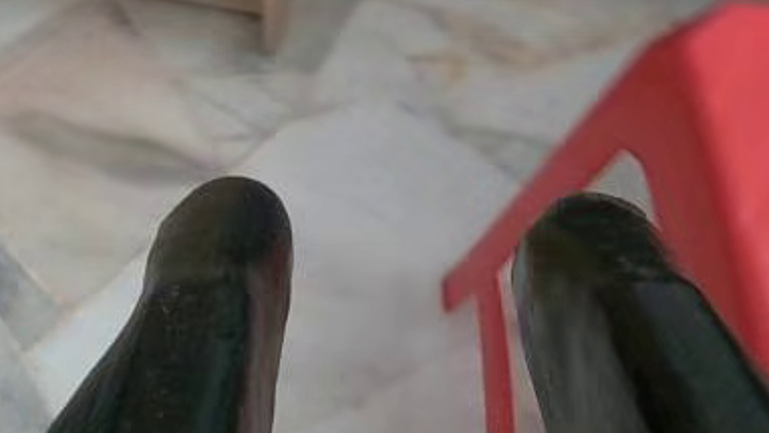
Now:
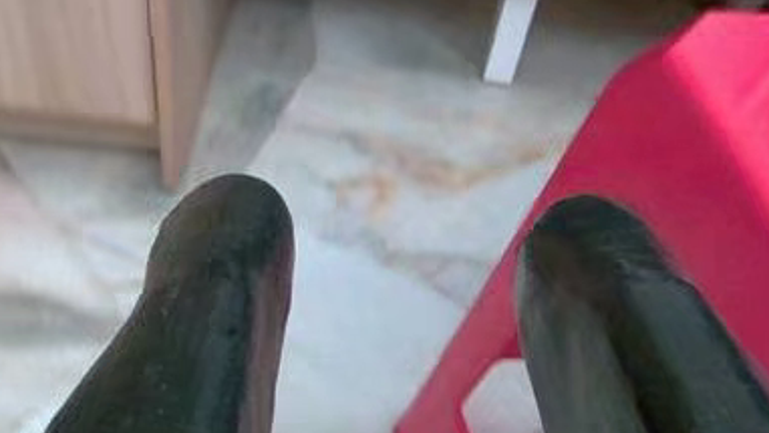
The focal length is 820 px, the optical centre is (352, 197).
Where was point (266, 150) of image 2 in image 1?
[356, 18]
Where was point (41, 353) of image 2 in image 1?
[160, 190]
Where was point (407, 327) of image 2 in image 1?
[465, 194]
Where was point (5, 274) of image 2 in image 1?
[129, 121]
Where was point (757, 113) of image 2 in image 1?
[739, 109]
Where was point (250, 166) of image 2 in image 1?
[340, 34]
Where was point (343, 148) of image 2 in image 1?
[425, 22]
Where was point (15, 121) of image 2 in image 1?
out of view
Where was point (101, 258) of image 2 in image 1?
[208, 112]
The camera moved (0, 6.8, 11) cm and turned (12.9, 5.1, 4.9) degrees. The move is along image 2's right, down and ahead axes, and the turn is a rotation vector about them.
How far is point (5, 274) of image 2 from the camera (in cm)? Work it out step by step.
Match in image 1: (129, 121)
Lens distortion: small
Corrected for the turn = (129, 121) rotated by (-12.9, -5.1, -4.9) degrees = (48, 330)
Shift in y = 330 - 274 = 56 px
Pixels from centre = 330 - 197 = 133 px
Depth = (focal length * move down - pixels from centre * move ahead) / shift = (820 * 6.8 - 133 * 11) / 56 = (5576 - 1463) / 56 = 4113 / 56 = 73.4 cm
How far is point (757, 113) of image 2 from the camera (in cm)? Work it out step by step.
Match in image 1: (739, 109)
Lens distortion: small
Corrected for the turn = (739, 109) rotated by (-12.9, -5.1, -4.9) degrees = (651, 266)
Shift in y = 266 - 113 = 153 px
Pixels from centre = 266 - 197 = 69 px
Depth = (focal length * move down - pixels from centre * move ahead) / shift = (820 * 6.8 - 69 * 11) / 153 = (5576 - 759) / 153 = 4817 / 153 = 31.5 cm
